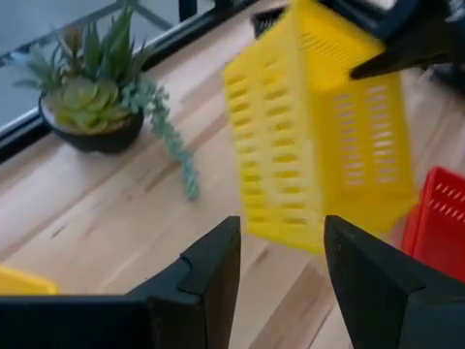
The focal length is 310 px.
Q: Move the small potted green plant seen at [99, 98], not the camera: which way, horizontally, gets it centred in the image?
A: Right.
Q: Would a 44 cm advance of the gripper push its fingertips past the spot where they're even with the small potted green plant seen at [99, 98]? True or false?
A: True.
